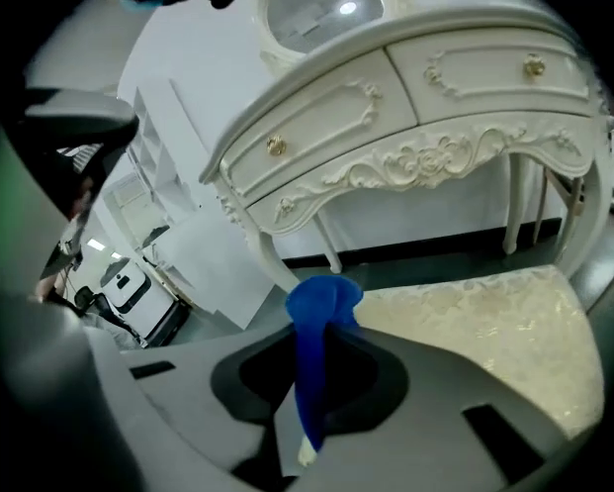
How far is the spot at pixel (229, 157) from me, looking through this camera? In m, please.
The spot at pixel (229, 157) sits about 0.258 metres away.
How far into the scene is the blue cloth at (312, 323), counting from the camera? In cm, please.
It's roughly 9.2 centimetres from the lens.
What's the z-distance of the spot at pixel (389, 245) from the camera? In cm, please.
72.7 centimetres.
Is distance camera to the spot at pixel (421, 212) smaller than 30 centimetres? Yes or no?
no
